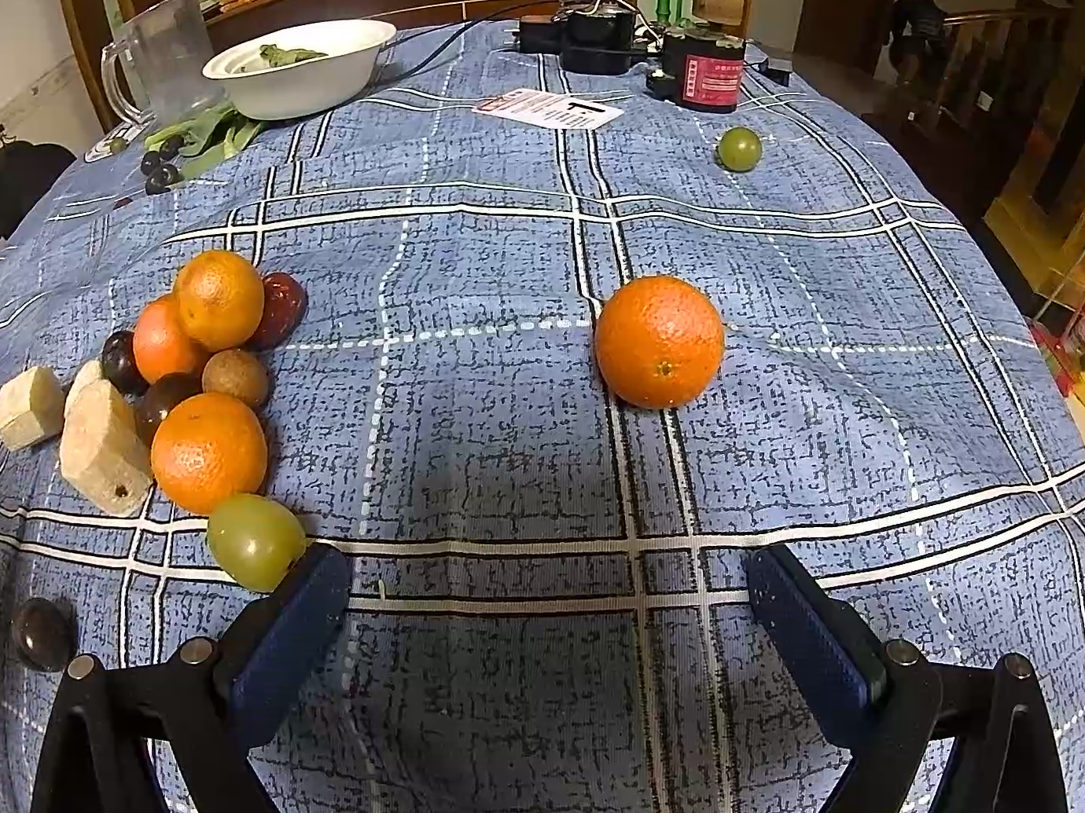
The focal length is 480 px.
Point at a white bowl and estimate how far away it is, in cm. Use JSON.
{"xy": [296, 68], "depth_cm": 22.0}
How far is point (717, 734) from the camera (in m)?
0.087
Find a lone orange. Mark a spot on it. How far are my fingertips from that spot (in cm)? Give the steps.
Where the fingertips would meet: at (552, 541), depth ~ 12.9 cm
Lone orange: at (660, 341), depth ~ 11.5 cm
Ahead = object depth - fingertip depth = 11.5 - 12.9 = -1.4 cm
Right of the fingertips ~ 2.6 cm
Down from the fingertips ~ -5.3 cm
Distance = sqrt(ahead**2 + right**2 + down**2) = sqrt((-1.4)**2 + 2.6**2 + (-5.3)**2) = 6.1 cm
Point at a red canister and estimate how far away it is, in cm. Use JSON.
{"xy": [704, 75], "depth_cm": 24.7}
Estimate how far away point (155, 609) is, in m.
0.098
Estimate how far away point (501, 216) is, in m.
0.185
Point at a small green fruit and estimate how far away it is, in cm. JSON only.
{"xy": [738, 149], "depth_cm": 20.8}
